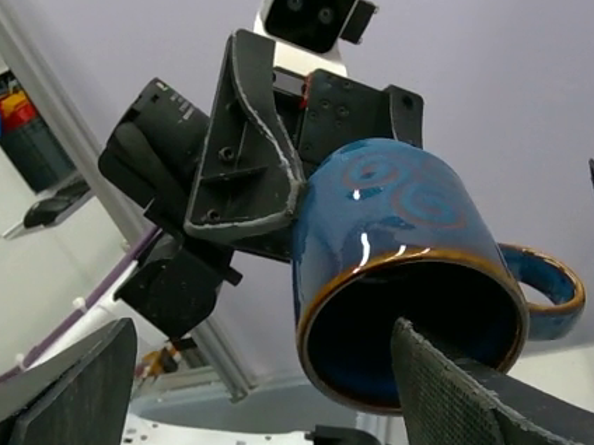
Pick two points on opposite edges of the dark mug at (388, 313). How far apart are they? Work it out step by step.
Actual size ≈ 6.8 cm
Opposite edges: (322, 391), (477, 210)
Apparent size = √((477 − 322)² + (391 − 210)²) = 238 px
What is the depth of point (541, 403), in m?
0.088
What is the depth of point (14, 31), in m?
0.654
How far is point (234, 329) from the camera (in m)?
0.844
